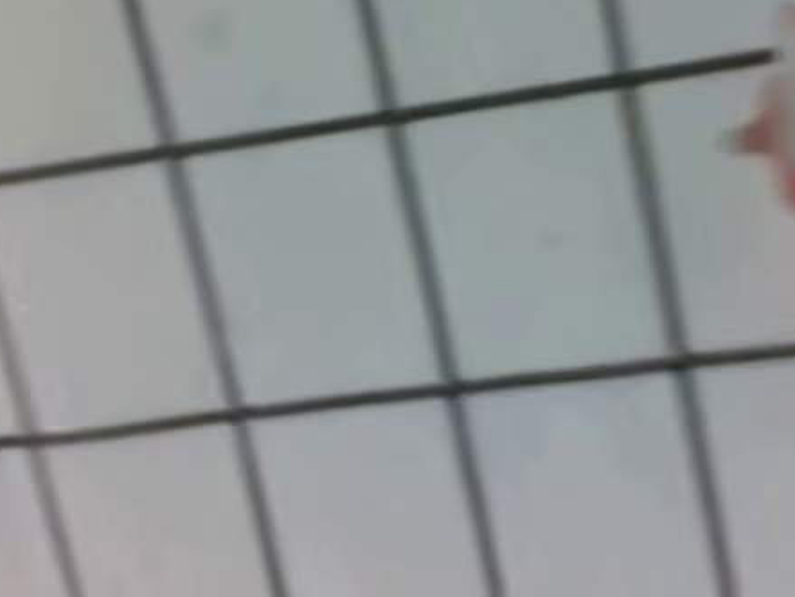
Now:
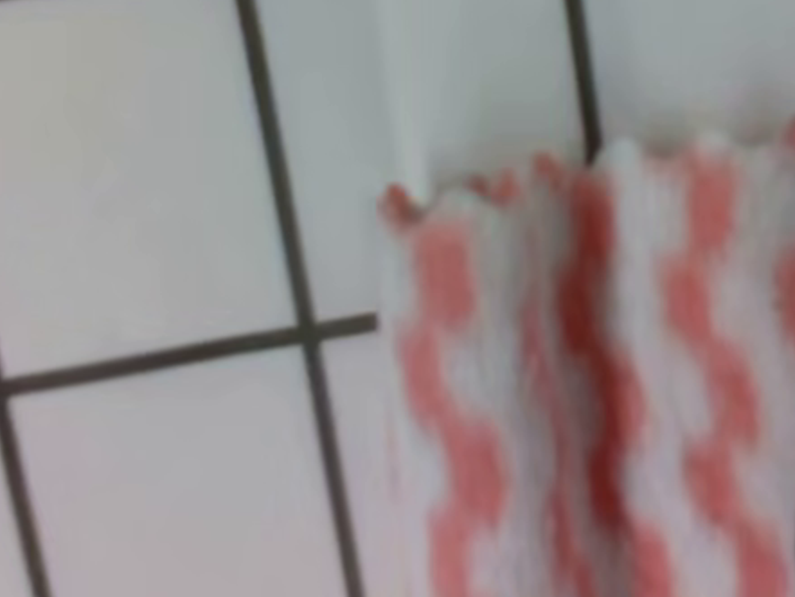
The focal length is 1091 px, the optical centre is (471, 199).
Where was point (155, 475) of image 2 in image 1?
[733, 159]
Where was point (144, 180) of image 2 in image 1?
out of view
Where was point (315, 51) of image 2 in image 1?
out of view
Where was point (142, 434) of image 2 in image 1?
[726, 124]
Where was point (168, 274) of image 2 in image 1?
out of view
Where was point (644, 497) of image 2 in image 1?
out of view
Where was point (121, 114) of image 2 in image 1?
out of view
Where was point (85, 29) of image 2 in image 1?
out of view
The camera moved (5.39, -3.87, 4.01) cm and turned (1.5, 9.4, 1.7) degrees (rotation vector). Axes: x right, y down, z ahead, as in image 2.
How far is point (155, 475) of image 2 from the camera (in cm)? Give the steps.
Same point in image 1: (733, 159)
Lens distortion: small
Without the rotation = (733, 159) rotated by (-1.5, -9.4, -1.7) degrees = (548, 183)
Disparity in x = 548 - 155 = 393 px
Pixels from centre = 548 - 471 = 77 px
Depth = (focal length · move right - pixels from centre · move ahead) / disparity = (1091 · 5.39 - 77 · 4.01) / 393 = (5880.49 - 308.77) / 393 = 5571.72 / 393 = 14.2 cm
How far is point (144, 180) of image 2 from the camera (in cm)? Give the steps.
Same point in image 1: out of view, so can't triangulate
Estimated depth ≈ 13.7 cm
